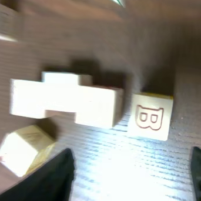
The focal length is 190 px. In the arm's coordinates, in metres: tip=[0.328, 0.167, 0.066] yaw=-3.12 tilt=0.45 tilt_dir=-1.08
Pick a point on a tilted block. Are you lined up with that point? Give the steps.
Tilted block: pixel (25, 149)
Going straight down, the gripper lands at: (141, 141)
Offset right in the image ≈ -0.100 m
Offset up in the image ≈ -0.015 m
Image right, in the arm's axes = (cos(yaw), sin(yaw)) = (cos(-3.12), sin(-3.12)) = (-1.000, -0.022)
Image up, in the arm's axes = (-sin(yaw), cos(yaw)) = (0.022, -1.000)
Move = offset right * image right + offset up * image up = -0.100 * (-1.000, -0.022) + (-0.015) * (0.022, -1.000) = (0.100, 0.017) m
Goal = tip + move = (0.328, 0.167) + (0.100, 0.017) = (0.428, 0.184) m
Length of the move = sqrt(0.100^2 + 0.017^2) = 0.101 m
Lined up (within 0.02 m)? 0.101 >= 0.02, so no
